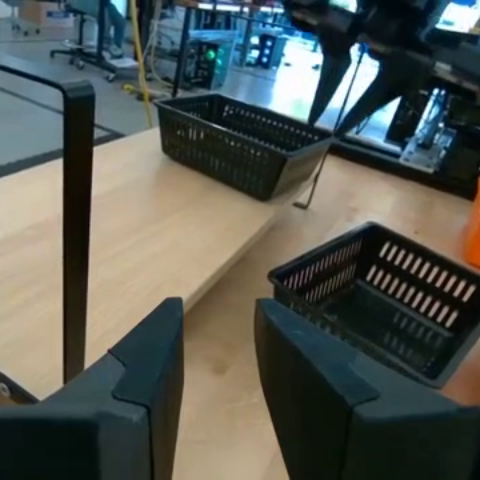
Compared with the jaws, the black basket at (243, 144) is off to the right.
The black basket at (243, 144) lies ahead of the gripper tips, along the gripper axis, by 290 mm.
According to the wrist camera, the black basket at (243, 144) sits relative to the claw's center line at 8 mm up.
